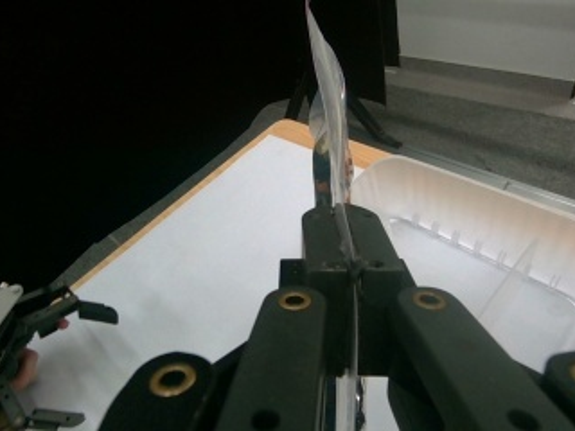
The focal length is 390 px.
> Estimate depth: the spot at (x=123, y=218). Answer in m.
It's 1.492 m away.
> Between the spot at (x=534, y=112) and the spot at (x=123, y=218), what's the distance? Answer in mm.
I get 1628 mm.
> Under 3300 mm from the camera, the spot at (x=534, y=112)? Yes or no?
yes
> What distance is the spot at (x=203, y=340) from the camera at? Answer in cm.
Somewhere near 43.2 cm.
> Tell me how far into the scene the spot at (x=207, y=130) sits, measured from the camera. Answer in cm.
157.5 cm, roughly.
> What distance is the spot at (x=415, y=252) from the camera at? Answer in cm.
Maybe 43.3 cm.
